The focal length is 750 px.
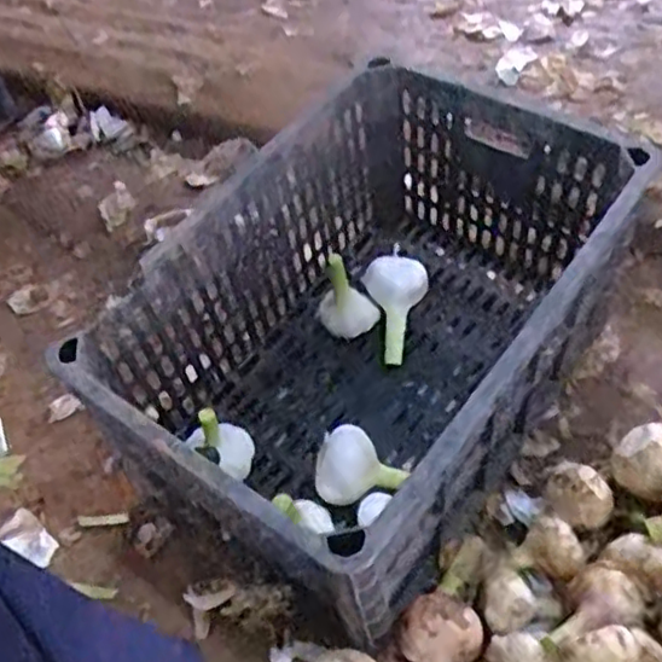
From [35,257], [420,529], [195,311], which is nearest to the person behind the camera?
[420,529]

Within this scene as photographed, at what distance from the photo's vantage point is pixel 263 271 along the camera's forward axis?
0.762m

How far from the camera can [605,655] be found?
526 millimetres

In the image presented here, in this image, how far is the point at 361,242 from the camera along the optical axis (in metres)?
0.887

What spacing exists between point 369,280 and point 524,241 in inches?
6.68

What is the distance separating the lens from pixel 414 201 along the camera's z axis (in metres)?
0.870

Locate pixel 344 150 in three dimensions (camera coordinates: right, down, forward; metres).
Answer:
(0.015, -0.189, 0.787)

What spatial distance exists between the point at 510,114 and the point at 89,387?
17.61 inches

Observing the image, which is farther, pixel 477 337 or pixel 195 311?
pixel 477 337

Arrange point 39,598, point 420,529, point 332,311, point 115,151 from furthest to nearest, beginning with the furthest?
point 115,151
point 332,311
point 420,529
point 39,598

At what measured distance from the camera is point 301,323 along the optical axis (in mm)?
822

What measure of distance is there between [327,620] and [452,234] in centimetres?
44.6

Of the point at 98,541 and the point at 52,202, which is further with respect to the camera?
the point at 52,202

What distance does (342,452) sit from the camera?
660 mm

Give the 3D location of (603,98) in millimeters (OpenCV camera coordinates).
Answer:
(346, -296, 958)

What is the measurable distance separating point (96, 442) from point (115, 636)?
388 mm

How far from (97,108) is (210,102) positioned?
16.6cm

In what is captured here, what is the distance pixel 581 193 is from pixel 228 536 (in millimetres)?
454

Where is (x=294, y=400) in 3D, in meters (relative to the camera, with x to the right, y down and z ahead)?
(-0.038, 0.071, 0.770)

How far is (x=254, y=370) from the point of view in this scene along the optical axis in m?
0.793

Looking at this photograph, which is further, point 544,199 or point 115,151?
point 115,151

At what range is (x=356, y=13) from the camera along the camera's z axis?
45.93 inches

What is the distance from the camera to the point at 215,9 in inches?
51.54
